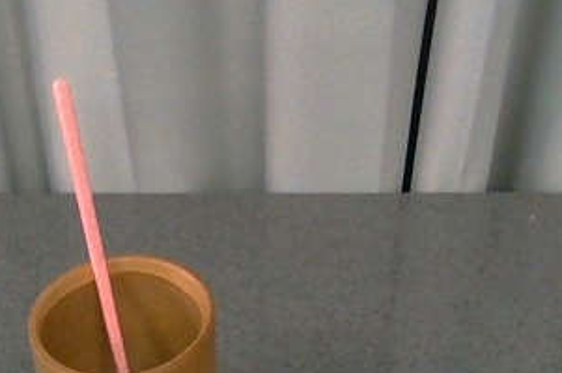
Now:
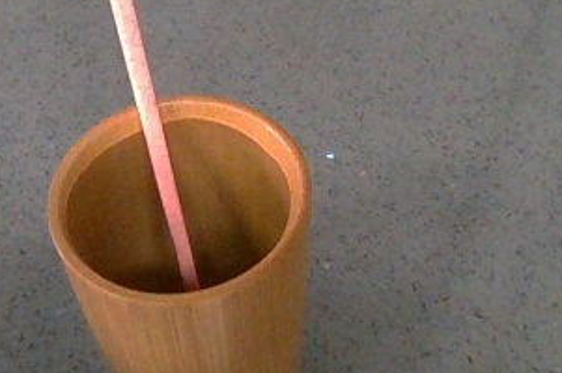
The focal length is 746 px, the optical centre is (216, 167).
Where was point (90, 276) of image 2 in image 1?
[59, 367]
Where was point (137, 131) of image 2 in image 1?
[90, 279]
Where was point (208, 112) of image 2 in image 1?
[141, 266]
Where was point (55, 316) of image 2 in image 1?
out of view
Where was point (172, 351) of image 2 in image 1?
out of view
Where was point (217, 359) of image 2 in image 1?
out of view
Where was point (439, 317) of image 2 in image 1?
out of view
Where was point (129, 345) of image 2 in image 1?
out of view
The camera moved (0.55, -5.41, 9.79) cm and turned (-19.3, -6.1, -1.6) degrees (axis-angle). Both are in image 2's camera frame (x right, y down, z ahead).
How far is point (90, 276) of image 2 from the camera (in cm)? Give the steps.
Match in image 1: (59, 367)
Lens distortion: small
Without the rotation = (59, 367) rotated by (19.3, 6.1, 1.6) degrees = (143, 107)
Parallax in y = 107 - 276 = -169 px
Pixels from centre = 107 - 167 = -60 px
Depth = (focal length · move down - pixels from centre · move ahead) / parallax = (746 · (-5.41) - (-60) · 9.79) / (-169) = (-4035.86 - (-587.4)) / (-169) = -3448.46 / (-169) = 20.4 cm
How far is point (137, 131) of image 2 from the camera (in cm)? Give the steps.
Match in image 1: (90, 279)
Lens distortion: small
Without the rotation = (90, 279) rotated by (19.3, 6.1, 1.6) degrees = (171, 23)
Parallax in y = 23 - 131 = -108 px
Pixels from centre = 23 - 167 = -144 px
Depth = (focal length · move down - pixels from centre · move ahead) / parallax = (746 · (-5.41) - (-144) · 9.79) / (-108) = (-4035.86 - (-1409.76)) / (-108) = -2626.1 / (-108) = 24.3 cm
